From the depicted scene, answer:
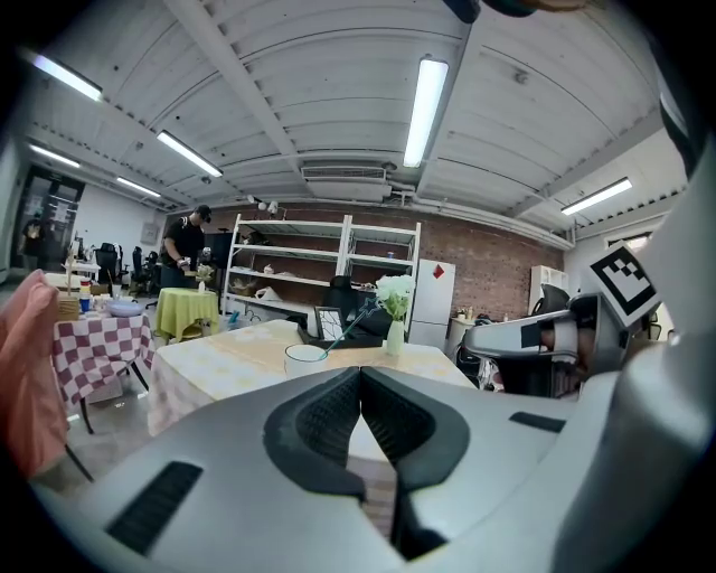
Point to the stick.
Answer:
(349, 328)

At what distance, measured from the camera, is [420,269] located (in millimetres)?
2152

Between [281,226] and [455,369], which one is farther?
[281,226]

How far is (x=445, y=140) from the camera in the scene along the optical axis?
149.0cm

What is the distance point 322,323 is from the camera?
1.919ft

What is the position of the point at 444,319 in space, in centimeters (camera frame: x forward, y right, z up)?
(208.5, 115.0, -44.3)

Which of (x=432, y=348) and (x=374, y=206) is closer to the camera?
(x=432, y=348)

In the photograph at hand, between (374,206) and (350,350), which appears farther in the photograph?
(374,206)

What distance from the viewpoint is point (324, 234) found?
273.4cm

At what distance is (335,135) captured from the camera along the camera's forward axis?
1.723 metres

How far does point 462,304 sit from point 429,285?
107.5cm

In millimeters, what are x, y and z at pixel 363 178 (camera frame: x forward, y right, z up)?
(2173, 68, 1541)

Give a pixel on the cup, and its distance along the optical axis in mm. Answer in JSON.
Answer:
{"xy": [304, 356], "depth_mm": 286}

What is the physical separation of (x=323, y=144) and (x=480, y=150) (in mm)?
2029

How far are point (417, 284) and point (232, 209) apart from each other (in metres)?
4.183

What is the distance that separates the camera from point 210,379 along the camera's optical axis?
24.1 centimetres

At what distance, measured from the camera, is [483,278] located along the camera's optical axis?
2.622 metres

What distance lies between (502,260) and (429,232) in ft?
5.092

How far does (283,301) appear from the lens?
2582mm
